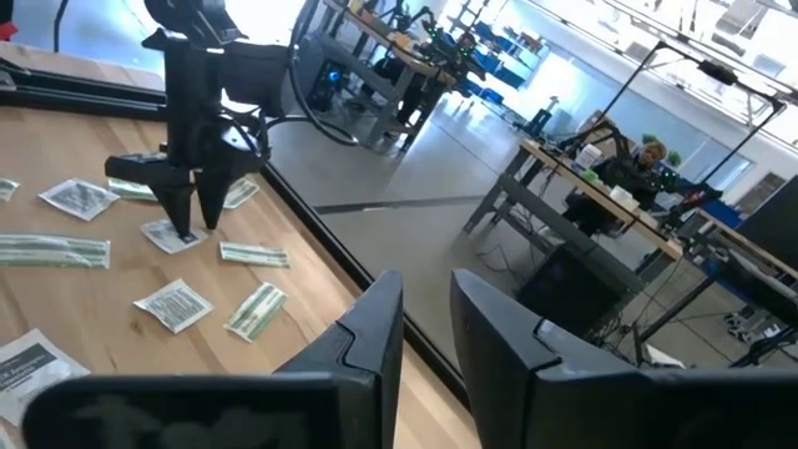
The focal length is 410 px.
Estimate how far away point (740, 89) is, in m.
3.692
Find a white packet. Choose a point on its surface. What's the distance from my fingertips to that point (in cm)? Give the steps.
Where the fingertips would meet: at (436, 290), depth ~ 10.9 cm
White packet: at (176, 303), depth ~ 40.1 cm
Forward = object depth - fingertip depth = 40.1 - 10.9 = 29.2 cm
Right of the fingertips ~ -23.0 cm
Down from the fingertips ~ 6.4 cm
Distance = sqrt(forward**2 + right**2 + down**2) = sqrt(29.2**2 + (-23.0)**2 + 6.4**2) = 37.7 cm
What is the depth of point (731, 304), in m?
3.704
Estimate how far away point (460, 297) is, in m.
0.095
